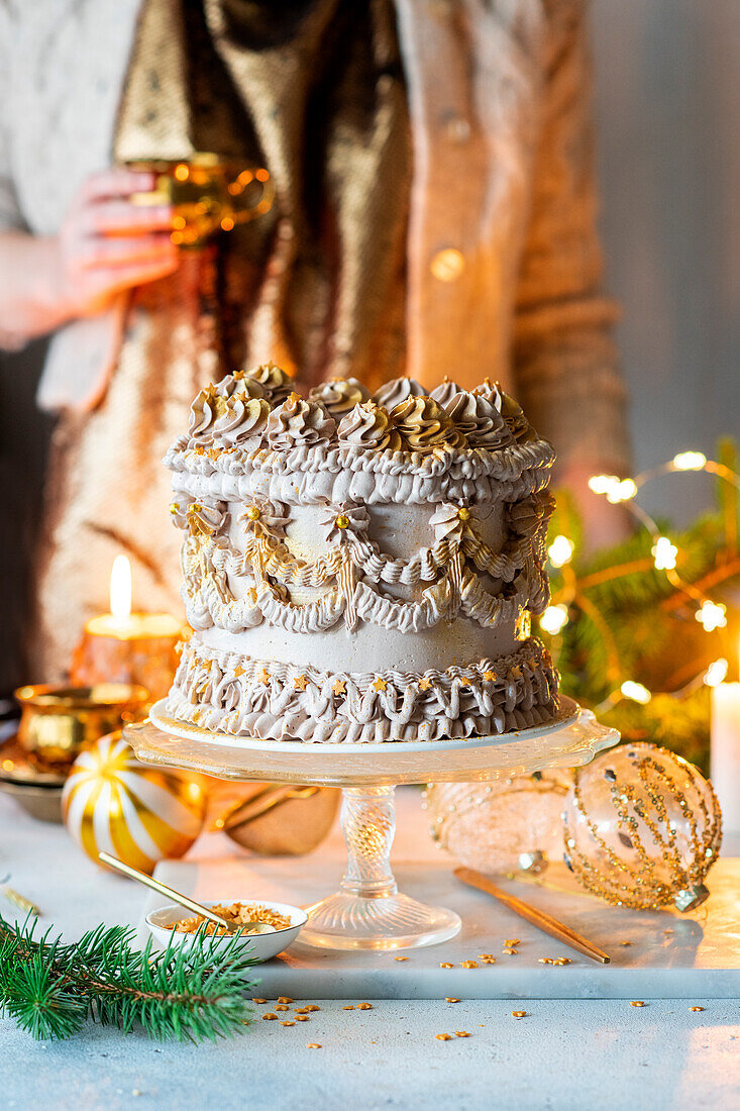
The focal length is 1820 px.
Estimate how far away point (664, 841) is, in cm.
92.6
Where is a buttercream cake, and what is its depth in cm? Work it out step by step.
Position in the image: (362, 562)
Opposite edges: (166, 462), (555, 675)
Span in the image = sqrt((555 - 166)^2 + (675 - 462)^2) = 443 px
True span ≈ 21.1 cm
Distance = focal length * true span / span in the image = 1820 * 21.1 / 443 = 86.7 cm
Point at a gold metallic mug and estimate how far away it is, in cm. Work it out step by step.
Position in the image: (206, 195)
Opposite edges: (132, 193), (274, 198)
Span in the image = sqrt((274 - 132)^2 + (198 - 193)^2) = 142 px
True span ≈ 10.1 cm
Distance = focal length * true span / span in the image = 1820 * 10.1 / 142 = 129.5 cm
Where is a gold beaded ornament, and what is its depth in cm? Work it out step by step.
Position in the image: (641, 829)
Opposite edges: (604, 753), (683, 909)
Span in the image = sqrt((683 - 604)^2 + (909 - 753)^2) = 175 px
True span ≈ 9.0 cm
Distance = focal length * true span / span in the image = 1820 * 9.0 / 175 = 93.6 cm
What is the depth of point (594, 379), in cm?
142.8
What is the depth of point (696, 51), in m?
1.464
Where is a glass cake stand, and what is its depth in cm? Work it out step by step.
Position in the image: (371, 802)
Opposite edges: (136, 755), (614, 742)
Span in the image = sqrt((614 - 136)^2 + (755 - 742)^2) = 478 px
True span ≈ 23.1 cm
Distance = focal length * true span / span in the image = 1820 * 23.1 / 478 = 88.0 cm
